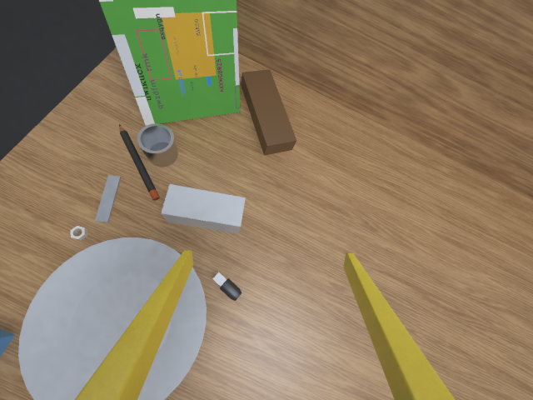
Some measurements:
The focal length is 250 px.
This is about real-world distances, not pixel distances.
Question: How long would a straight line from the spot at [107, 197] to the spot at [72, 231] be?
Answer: about 5.7 centimetres

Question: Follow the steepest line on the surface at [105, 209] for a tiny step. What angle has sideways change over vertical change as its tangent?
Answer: about 89 degrees

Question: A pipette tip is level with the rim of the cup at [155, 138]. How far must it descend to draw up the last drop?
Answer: about 4.1 centimetres

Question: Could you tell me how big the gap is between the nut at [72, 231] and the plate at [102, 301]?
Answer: about 2.1 centimetres

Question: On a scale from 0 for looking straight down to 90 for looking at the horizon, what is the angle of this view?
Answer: about 21 degrees

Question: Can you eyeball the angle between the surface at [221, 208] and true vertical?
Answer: about 90 degrees

